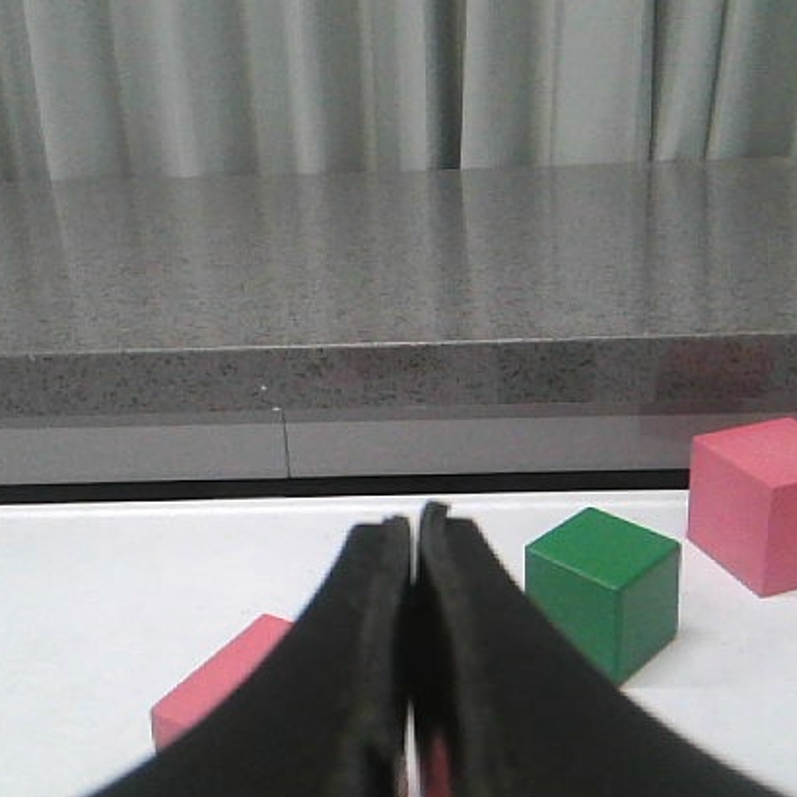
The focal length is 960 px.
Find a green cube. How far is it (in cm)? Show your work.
Pixel: (601, 574)
Endpoints: (559, 527), (670, 638)
Size in the image = sqrt((670 - 559)**2 + (638 - 527)**2) = 157 px
Actual size ~ 6.7 cm
Distance = focal length * actual size / size in the image = 960 * 6.7 / 157 = 41.0 cm
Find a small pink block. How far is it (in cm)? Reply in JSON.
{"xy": [780, 512], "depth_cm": 44.1}
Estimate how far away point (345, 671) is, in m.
0.078
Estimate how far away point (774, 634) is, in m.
0.430
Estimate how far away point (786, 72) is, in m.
1.038
